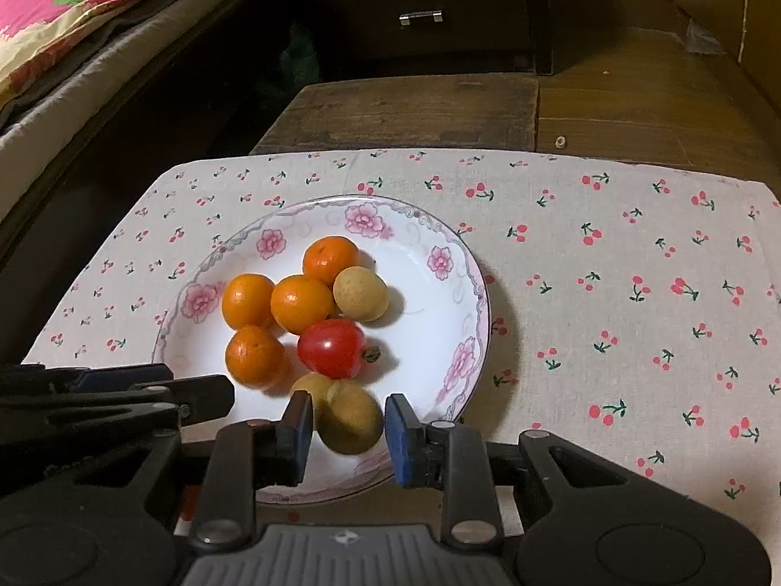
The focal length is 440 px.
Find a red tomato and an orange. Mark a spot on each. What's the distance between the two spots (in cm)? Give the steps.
Red tomato: at (331, 347), depth ≈ 21.0 cm
Orange: at (254, 356), depth ≈ 21.8 cm
Offset in the image plane ≈ 4.0 cm
Depth offset = 21.8 - 21.0 = 0.8 cm
Total distance = √(offset in the image plane² + depth offset²) = √(4.0² + 0.8²) = 4.1 cm
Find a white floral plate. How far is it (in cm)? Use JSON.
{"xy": [458, 270], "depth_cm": 21.8}
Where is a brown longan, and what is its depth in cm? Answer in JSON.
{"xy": [354, 417], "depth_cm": 13.8}
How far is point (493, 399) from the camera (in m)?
0.20
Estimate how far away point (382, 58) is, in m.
0.90
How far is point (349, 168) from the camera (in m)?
0.33
